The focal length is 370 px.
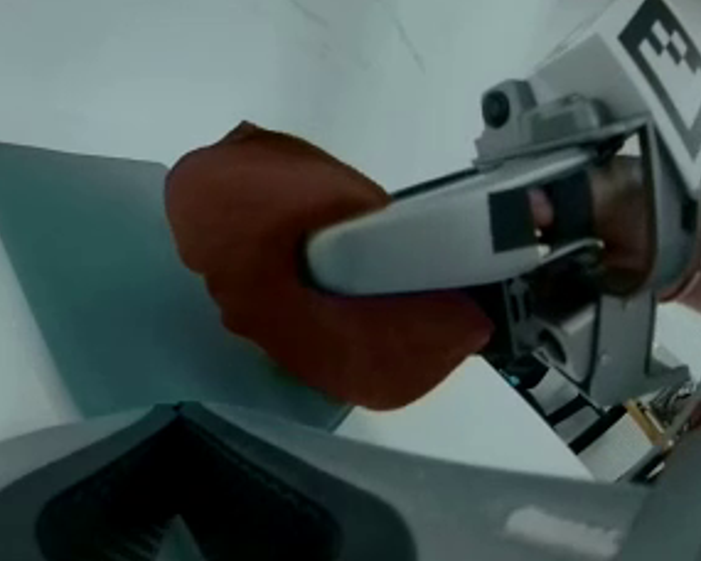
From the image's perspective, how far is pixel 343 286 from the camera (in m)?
0.13

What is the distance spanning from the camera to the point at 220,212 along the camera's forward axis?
125 millimetres

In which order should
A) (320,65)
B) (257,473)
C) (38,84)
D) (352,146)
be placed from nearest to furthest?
(257,473)
(38,84)
(320,65)
(352,146)

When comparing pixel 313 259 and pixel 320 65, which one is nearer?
pixel 313 259

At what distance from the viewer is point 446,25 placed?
0.78 m

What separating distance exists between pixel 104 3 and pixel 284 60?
0.26m

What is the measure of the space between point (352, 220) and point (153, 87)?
0.964 ft

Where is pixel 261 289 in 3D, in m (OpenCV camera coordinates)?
(-0.030, 0.003, 0.129)

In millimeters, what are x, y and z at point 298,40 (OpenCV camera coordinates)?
(-45, -302, 420)

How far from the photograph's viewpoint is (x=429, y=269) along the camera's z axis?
0.13 m

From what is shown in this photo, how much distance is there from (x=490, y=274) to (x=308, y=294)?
2.36 inches

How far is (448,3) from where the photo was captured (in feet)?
2.35

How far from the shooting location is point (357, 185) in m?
0.14

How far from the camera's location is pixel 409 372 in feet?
0.45

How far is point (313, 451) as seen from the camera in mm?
83

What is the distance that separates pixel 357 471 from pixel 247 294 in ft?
0.24

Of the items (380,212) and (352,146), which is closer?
(380,212)

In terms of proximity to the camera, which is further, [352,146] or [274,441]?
[352,146]

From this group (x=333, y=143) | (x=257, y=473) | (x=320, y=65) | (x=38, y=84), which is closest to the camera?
(x=257, y=473)

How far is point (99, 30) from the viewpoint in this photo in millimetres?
205

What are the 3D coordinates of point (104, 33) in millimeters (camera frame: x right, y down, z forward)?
(-180, -201, 209)

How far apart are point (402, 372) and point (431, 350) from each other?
0.01 m

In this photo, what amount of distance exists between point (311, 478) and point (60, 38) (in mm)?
317
